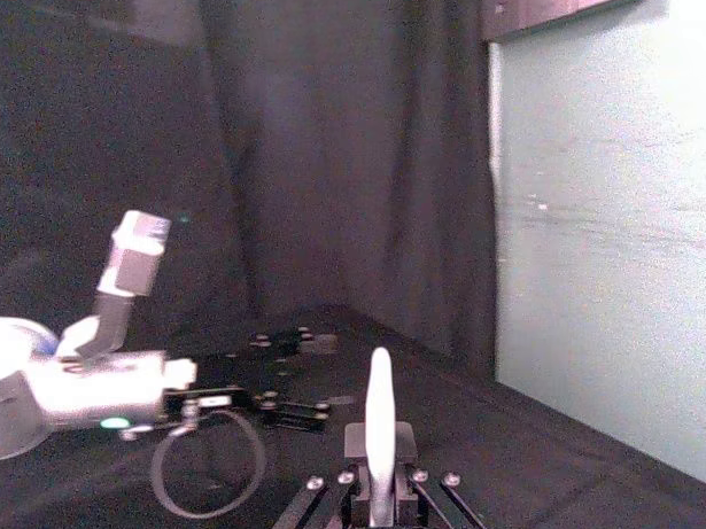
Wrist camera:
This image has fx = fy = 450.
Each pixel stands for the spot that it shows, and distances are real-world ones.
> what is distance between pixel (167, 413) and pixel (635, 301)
The distance is about 68.6 centimeters.
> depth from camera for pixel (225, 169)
Around 76.5 centimeters.
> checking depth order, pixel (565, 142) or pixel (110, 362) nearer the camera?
Pixel (110, 362), it seems.
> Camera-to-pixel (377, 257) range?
Estimated at 90.5 centimeters.
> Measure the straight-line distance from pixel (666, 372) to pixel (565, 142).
They're about 39.3 centimeters apart.
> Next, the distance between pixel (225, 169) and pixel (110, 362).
About 48.2 centimeters.
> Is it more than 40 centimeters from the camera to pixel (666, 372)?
Yes
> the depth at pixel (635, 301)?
About 70.5 centimeters.
